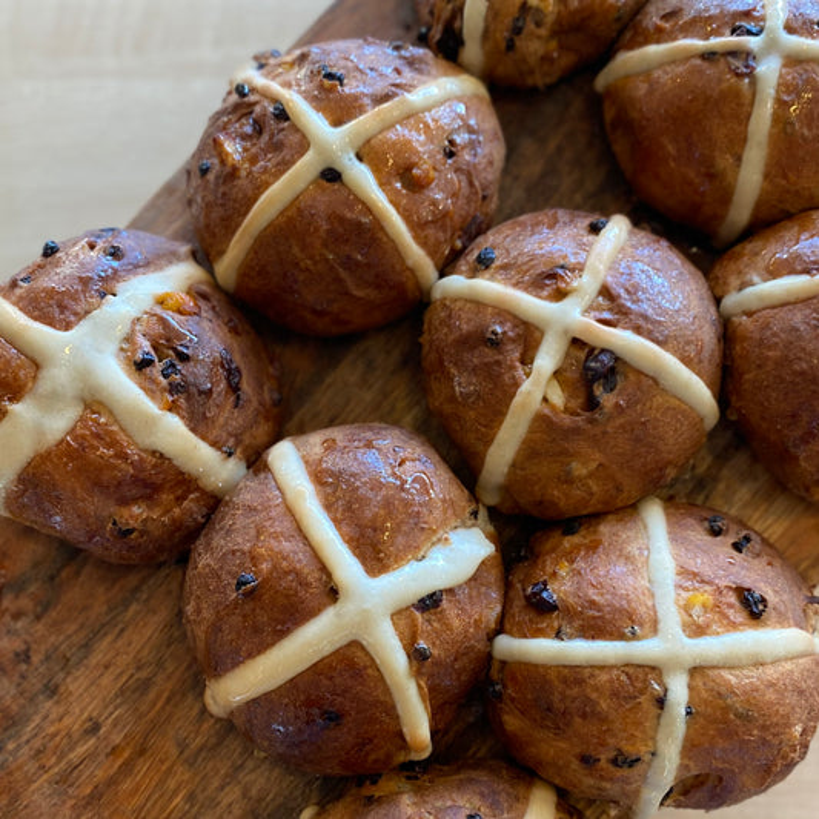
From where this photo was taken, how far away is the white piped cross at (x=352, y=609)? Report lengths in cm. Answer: Close to 29.8 centimeters.
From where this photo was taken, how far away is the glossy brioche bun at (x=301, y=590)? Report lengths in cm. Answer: Close to 30.1 centimeters.
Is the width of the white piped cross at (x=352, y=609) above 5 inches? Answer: no
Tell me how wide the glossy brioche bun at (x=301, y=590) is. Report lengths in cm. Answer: I'd say 8.3 centimeters.
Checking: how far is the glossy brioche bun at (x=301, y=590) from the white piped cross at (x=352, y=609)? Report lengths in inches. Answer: Approximately 0.5 inches.
